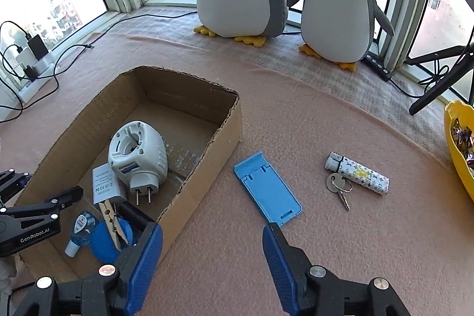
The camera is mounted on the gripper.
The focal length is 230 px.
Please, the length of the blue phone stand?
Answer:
7.8 centimeters
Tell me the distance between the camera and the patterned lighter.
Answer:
20.5 centimeters
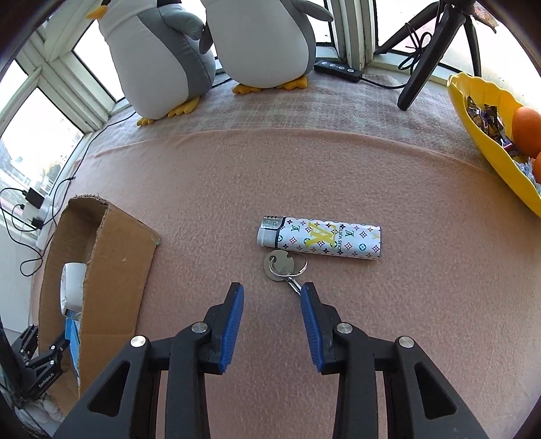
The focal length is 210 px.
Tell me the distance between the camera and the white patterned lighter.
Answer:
12.7 centimeters
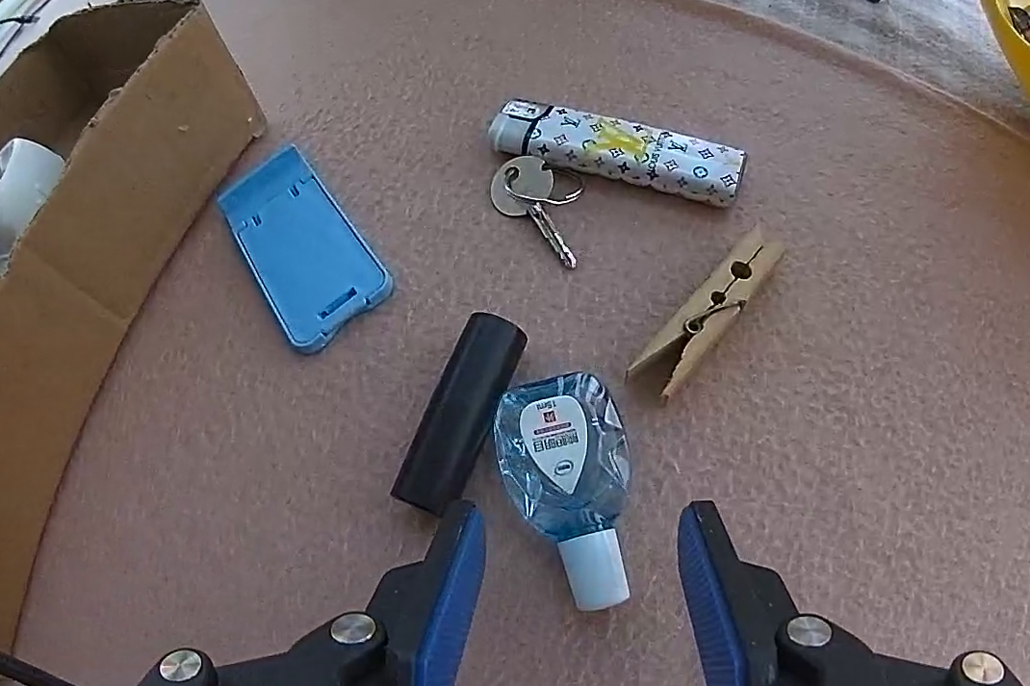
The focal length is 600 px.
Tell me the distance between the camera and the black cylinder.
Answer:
14.1 centimeters
